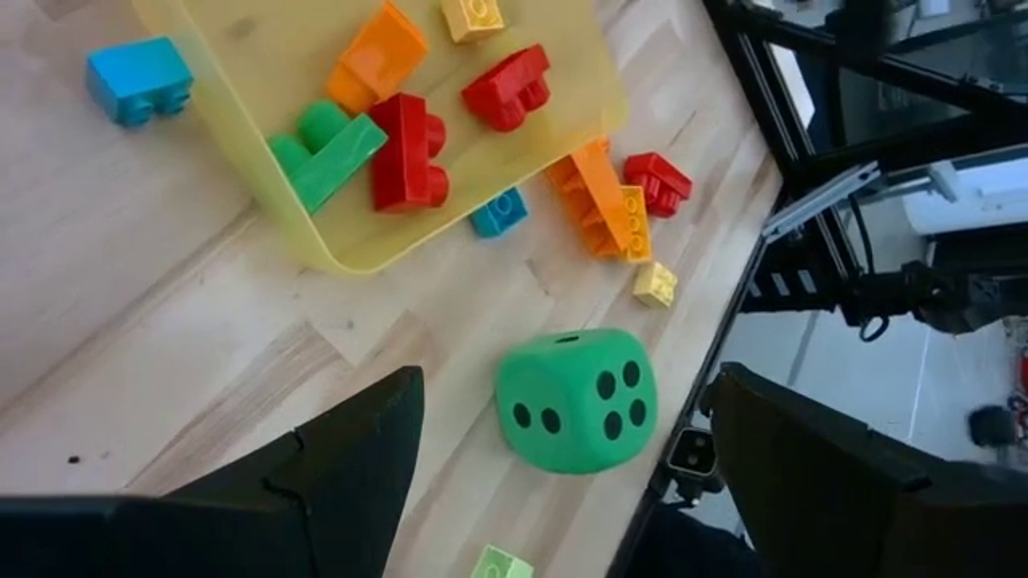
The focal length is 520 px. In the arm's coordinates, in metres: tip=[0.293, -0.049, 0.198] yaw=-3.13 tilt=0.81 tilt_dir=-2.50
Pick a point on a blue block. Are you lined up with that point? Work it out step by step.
Blue block: at (137, 73)
Spot straight below the gripper: (276, 360)
Offset right in the picture ≈ -0.069 m
Offset up in the picture ≈ 0.122 m
Picture right, in the arm's axes = (cos(yaw), sin(yaw)) = (cos(-3.13), sin(-3.13)) = (-1.000, -0.012)
Picture up, in the arm's axes = (-sin(yaw), cos(yaw)) = (0.012, -1.000)
Move = offset right · picture right + offset up · picture up = -0.069 · (-1.000, -0.012) + 0.122 · (0.012, -1.000) = (0.070, -0.121) m
Goal = tip + move = (0.293, -0.049) + (0.070, -0.121) = (0.363, -0.170) m
Distance to move = √(0.070² + (-0.121)²) = 0.140 m
Lined up (within 0.02 m)? 0.140 ≥ 0.02, so no
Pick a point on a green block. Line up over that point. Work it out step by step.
Green block: at (575, 384)
Spot straight below the gripper: (276, 360)
Offset right in the picture ≈ 0.146 m
Offset up in the picture ≈ -0.015 m
Picture right, in the arm's axes = (cos(yaw), sin(yaw)) = (cos(-3.13), sin(-3.13)) = (-1.000, -0.012)
Picture up, in the arm's axes = (-sin(yaw), cos(yaw)) = (0.012, -1.000)
Move = offset right · picture right + offset up · picture up = 0.146 · (-1.000, -0.012) + (-0.015) · (0.012, -1.000) = (-0.146, 0.013) m
Goal = tip + move = (0.293, -0.049) + (-0.146, 0.013) = (0.147, -0.036) m
Distance to move = √((-0.146)² + 0.013²) = 0.147 m
Lined up already (within 0.02 m)? 0.147 ≥ 0.02, so no
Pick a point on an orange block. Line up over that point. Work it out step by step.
Orange block: at (387, 50)
Spot straight below the gripper: (276, 360)
Offset right in the picture ≈ 0.036 m
Offset up in the picture ≈ 0.163 m
Picture right, in the arm's axes = (cos(yaw), sin(yaw)) = (cos(-3.13), sin(-3.13)) = (-1.000, -0.012)
Picture up, in the arm's axes = (-sin(yaw), cos(yaw)) = (0.012, -1.000)
Move = offset right · picture right + offset up · picture up = 0.036 · (-1.000, -0.012) + 0.163 · (0.012, -1.000) = (-0.034, -0.163) m
Goal = tip + move = (0.293, -0.049) + (-0.034, -0.163) = (0.259, -0.212) m
Distance to move = √((-0.034)² + (-0.163)²) = 0.167 m
Lined up already (within 0.02 m)? 0.167 ≥ 0.02, so no
